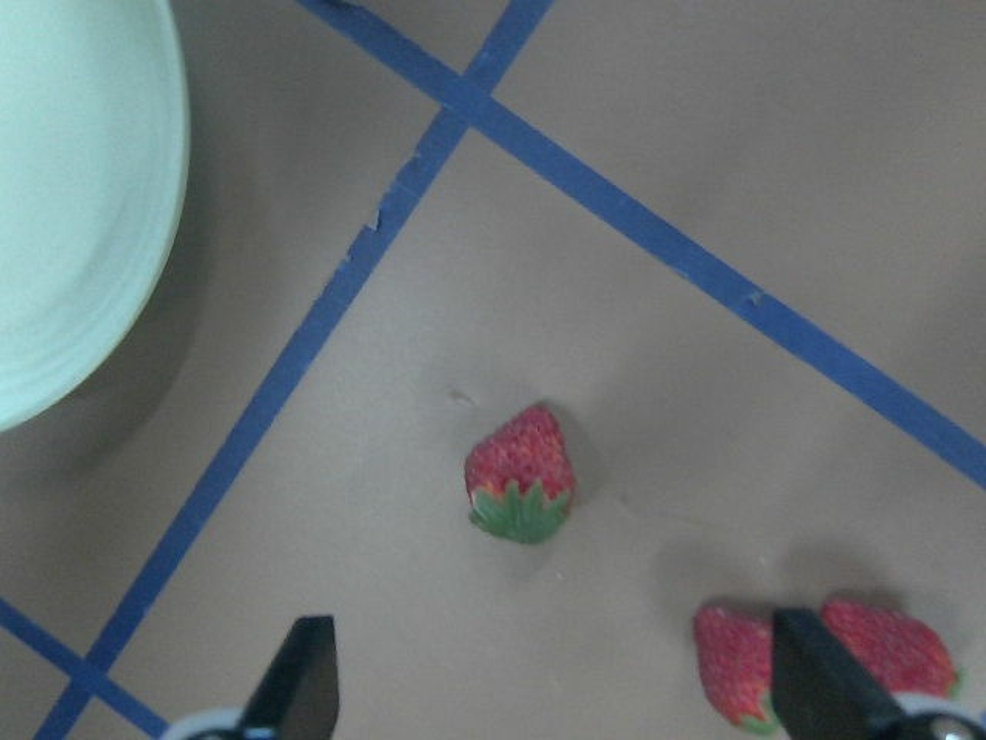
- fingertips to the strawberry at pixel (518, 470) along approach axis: 3.4 cm.
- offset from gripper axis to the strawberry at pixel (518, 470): Left by 0.6 cm, up by 2.8 cm.
